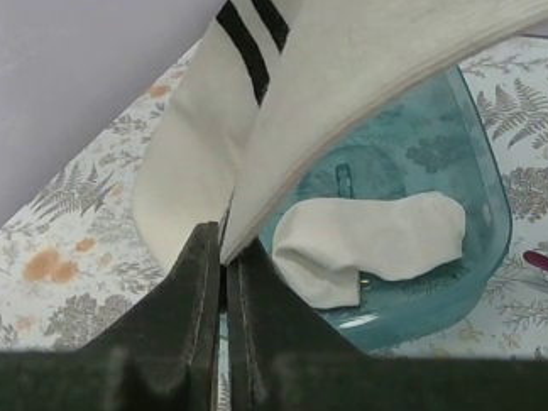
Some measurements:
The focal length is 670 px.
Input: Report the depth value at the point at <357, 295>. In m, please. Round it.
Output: 0.55 metres
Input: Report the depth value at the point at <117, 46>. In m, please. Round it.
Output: 0.92 metres
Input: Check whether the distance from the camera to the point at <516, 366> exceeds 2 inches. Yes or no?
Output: no
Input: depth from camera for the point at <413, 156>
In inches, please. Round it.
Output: 26 inches
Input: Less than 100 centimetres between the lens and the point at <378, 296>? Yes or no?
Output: yes
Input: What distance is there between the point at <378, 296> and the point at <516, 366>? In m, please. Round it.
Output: 0.53 metres
